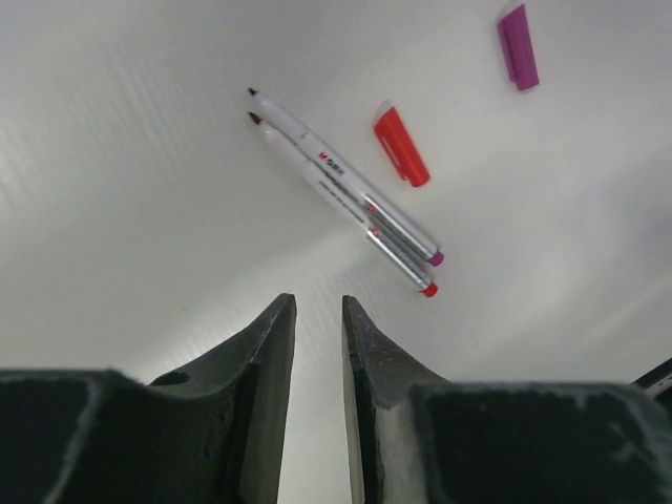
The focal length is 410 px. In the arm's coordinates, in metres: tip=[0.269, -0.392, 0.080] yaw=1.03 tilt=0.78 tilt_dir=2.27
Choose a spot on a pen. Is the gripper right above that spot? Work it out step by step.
Pen: pixel (311, 173)
Going straight down, the gripper lands at: (300, 273)
Error right in the picture ~ 0.005 m
Error up in the picture ~ 0.051 m
Picture right, in the arm's axes = (cos(yaw), sin(yaw)) = (cos(1.03), sin(1.03)) = (0.515, 0.857)
Picture up, in the arm's axes = (-sin(yaw), cos(yaw)) = (-0.857, 0.515)
Move = error right * picture right + error up * picture up = 0.005 * (0.515, 0.857) + 0.051 * (-0.857, 0.515) = (-0.041, 0.031) m
New position = tip + move = (0.269, -0.392) + (-0.041, 0.031) = (0.228, -0.361) m
Distance to move = sqrt((-0.041)**2 + 0.031**2) = 0.051 m
Lined up (within 0.02 m)? 0.051 >= 0.02, so no
